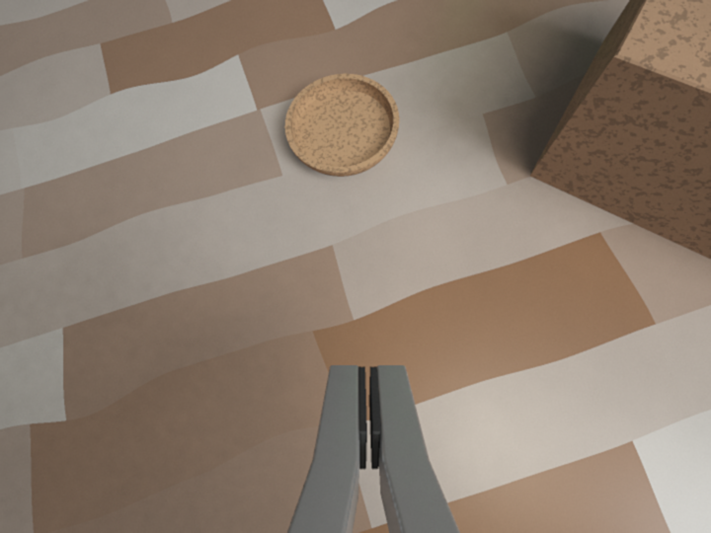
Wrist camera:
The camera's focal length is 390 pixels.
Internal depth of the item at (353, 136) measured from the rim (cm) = 0.9cm
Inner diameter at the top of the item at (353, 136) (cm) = 6.5cm
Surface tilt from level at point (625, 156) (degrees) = 90°
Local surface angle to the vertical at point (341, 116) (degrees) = 90°
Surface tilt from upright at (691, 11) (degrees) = 90°
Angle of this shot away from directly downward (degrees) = 17°
